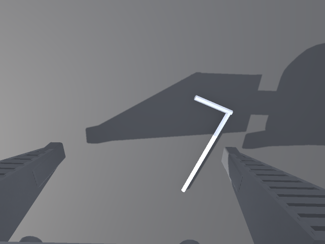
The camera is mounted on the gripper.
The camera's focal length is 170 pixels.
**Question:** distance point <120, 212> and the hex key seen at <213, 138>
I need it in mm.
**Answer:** roughly 98 millimeters

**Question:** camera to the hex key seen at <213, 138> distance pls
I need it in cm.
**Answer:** roughly 11.3 centimeters

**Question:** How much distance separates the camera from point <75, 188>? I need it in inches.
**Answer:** roughly 5.2 inches

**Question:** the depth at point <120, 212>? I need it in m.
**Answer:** roughly 0.141 meters

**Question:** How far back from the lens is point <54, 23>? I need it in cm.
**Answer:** roughly 9.2 centimeters

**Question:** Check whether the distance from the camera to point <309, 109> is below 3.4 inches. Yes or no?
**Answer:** no

